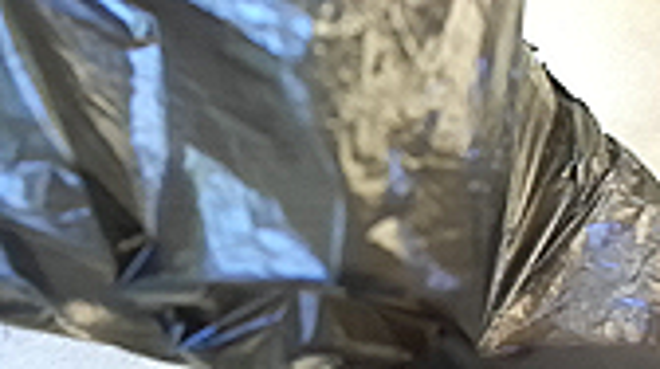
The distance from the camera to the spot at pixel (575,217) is 12.6 centimeters.
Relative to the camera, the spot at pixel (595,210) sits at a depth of 12.9 centimeters.
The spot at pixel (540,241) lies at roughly 12.3 centimeters from the camera.
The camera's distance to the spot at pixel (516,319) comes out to 12.3 centimeters.
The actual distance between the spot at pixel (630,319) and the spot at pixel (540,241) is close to 5.1 centimeters.
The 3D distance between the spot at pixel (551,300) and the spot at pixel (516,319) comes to 1.5 centimeters.
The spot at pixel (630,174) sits 13.5 centimeters from the camera.
